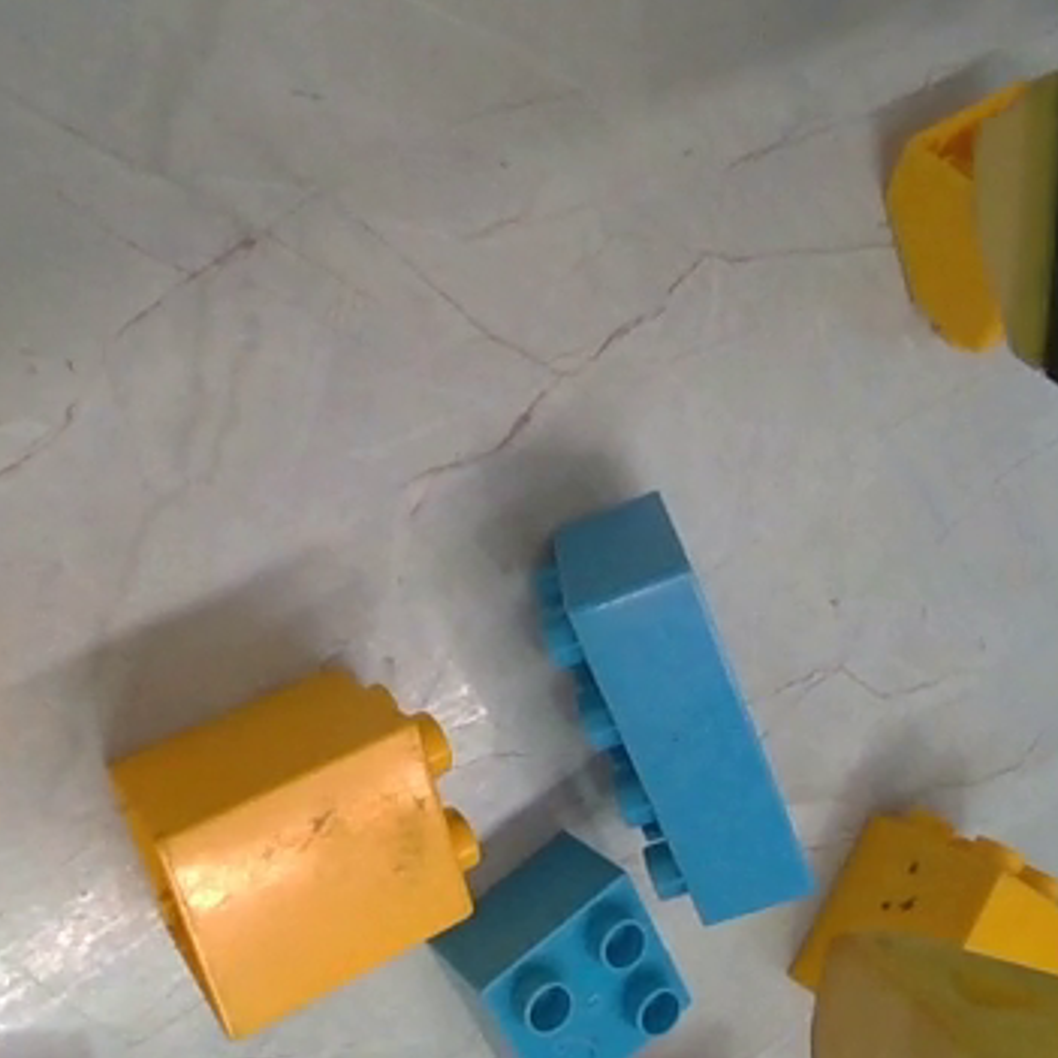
Operator: In the camera image, which way should you not move to go from the light blue lego located at (562, 966) toward the yellow brick located at (299, 845), left or right?
Robot: Right.
Operator: If this shot were displayed mirrored, like a selfie preview, is the light blue lego located at (562, 966) on the left or right of the yellow brick located at (299, 845)?
Robot: Left.
